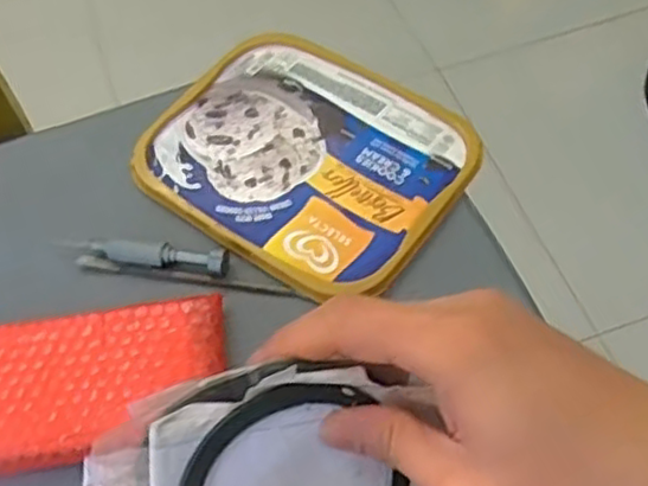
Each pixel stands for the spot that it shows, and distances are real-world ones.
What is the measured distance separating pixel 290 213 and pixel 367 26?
123.0cm

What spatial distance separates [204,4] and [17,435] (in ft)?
4.797

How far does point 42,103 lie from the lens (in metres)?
1.502

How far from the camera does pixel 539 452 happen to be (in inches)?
9.98

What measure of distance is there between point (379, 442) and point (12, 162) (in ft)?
1.185

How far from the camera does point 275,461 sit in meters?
0.306

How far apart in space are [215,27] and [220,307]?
1344 millimetres

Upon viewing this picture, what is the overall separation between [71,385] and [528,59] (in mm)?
1281

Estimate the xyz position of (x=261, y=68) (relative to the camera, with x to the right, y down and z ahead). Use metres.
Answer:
(-0.045, -0.125, 0.562)

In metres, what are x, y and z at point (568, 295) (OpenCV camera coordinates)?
(0.374, 0.081, 1.220)

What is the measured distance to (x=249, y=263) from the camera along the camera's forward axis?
1.582 feet

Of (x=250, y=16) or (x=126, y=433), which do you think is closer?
(x=126, y=433)

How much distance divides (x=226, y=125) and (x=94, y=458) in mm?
290

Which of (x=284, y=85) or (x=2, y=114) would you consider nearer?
(x=284, y=85)

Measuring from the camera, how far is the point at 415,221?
48.3cm

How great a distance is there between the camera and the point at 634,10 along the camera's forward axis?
1.543 m

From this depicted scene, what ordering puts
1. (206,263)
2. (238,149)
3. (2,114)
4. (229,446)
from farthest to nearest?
(2,114) > (238,149) > (206,263) > (229,446)

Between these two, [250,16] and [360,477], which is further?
[250,16]

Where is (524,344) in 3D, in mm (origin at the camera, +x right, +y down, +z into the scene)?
(66, 34, 263)

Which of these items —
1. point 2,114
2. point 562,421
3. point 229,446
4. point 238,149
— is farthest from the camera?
point 2,114

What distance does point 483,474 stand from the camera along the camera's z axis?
0.852 feet

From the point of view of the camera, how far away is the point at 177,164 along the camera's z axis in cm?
51.8

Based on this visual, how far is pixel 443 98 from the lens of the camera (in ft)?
4.600
